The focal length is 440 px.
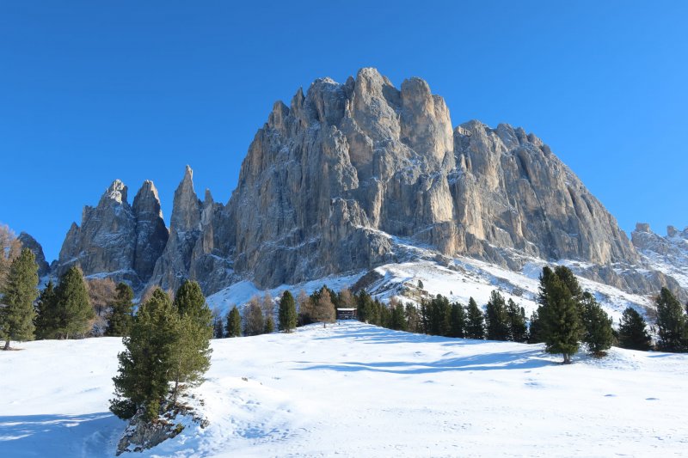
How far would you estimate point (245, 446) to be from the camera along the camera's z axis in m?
17.8

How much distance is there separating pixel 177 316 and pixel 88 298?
33613 millimetres

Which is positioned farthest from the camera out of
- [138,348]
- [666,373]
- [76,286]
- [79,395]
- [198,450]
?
[76,286]

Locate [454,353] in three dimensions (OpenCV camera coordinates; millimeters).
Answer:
(10753, 12133, 43156)

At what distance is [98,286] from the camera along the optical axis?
2835 inches

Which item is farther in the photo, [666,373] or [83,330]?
[83,330]

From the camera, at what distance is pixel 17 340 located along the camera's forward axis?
4028cm

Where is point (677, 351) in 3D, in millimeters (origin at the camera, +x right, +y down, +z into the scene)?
(38014, 14028, 50594)

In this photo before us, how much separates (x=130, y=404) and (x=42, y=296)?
3416 centimetres

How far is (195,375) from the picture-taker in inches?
880

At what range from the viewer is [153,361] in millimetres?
21484

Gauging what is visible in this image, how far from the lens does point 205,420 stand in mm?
19984

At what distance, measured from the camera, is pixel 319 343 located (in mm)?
52812

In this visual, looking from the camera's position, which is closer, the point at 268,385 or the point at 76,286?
the point at 268,385

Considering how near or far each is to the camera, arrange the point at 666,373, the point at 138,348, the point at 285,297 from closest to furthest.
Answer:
1. the point at 138,348
2. the point at 666,373
3. the point at 285,297

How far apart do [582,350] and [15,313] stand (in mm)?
51478

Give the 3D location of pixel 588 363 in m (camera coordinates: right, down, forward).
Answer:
(20.26, 11.11, 36.72)

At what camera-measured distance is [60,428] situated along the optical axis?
2103cm

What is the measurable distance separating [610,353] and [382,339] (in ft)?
79.3

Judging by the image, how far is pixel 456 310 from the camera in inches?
2694

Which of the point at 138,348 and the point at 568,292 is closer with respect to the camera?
the point at 138,348

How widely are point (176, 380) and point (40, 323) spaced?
34.8m

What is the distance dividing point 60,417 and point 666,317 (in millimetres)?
61275
